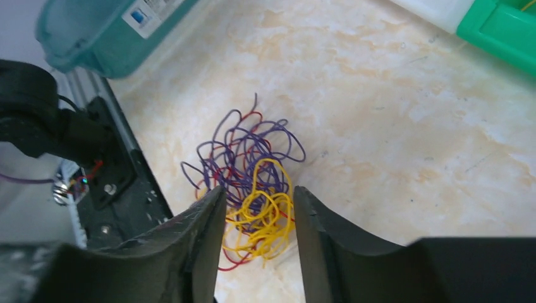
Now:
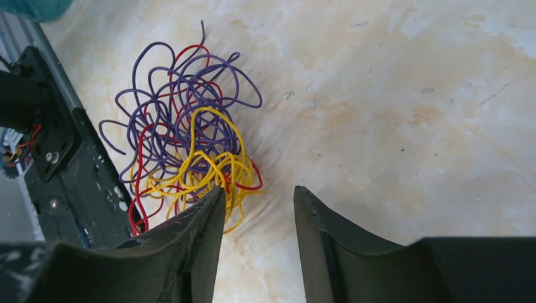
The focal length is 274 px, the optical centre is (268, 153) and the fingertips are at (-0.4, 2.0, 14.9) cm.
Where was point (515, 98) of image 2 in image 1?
[489, 168]
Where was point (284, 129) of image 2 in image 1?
[319, 179]
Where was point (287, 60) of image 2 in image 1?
[323, 128]
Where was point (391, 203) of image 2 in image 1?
[404, 239]
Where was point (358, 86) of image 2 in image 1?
[377, 152]
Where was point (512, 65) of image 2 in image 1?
[485, 146]
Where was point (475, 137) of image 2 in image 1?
[463, 194]
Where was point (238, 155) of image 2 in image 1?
[287, 196]
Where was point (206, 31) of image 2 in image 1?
[257, 100]
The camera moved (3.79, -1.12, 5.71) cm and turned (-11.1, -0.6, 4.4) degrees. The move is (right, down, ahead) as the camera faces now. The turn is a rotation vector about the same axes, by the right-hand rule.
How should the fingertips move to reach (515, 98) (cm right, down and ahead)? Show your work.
Same point in image 1: (489, 168)
Lens distortion: small
Corrected for the turn = (489, 168) rotated by (11.1, 0.6, -4.4) degrees = (495, 97)
Shift in x = 495 − 515 = -20 px
Pixels from centre = 495 − 268 = 227 px
Depth = (focal length × move right − pixels from centre × move ahead) / shift = (274 × 3.79 − 227 × 5.71) / (-20) = (1038.46 − 1296.17) / (-20) = -257.71 / (-20) = 12.9 cm
Right of the camera ≈ 11.8 cm
Down from the camera ≈ -2.7 cm
From the fingertips = (right, down, depth) − fingertips = (11.8, -2.7, 12.9) − (-0.4, 2.0, 14.9) = (12.2, -4.7, -2.0) cm
Between the fingers? no
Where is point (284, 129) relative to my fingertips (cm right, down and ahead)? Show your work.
Same point in image 1: (319, 179)
Lens distortion: small
Corrected for the turn = (319, 179) rotated by (11.1, 0.6, -4.4) degrees = (322, 122)
Shift in x = 322 − 284 = 38 px
Pixels from centre = 322 − 268 = 54 px
Depth = (focal length × move right − pixels from centre × move ahead) / shift = (274 × 3.79 − 54 × 5.71) / 38 = (1038.46 − 308.34) / 38 = 730.12 / 38 = 19.2 cm
Right of the camera = (x − centre x) × depth / focal length = (284 − 268) × 19.2 / 274 = 1.1 cm
Down from the camera = (y − centre y) × depth / focal length = (129 − 153) × 19.2 / 274 = -1.7 cm
From the fingertips = (right, down, depth) − fingertips = (1.1, -1.7, 19.2) − (-0.4, 2.0, 14.9) = (1.5, -3.7, 4.3) cm
Between the fingers? no
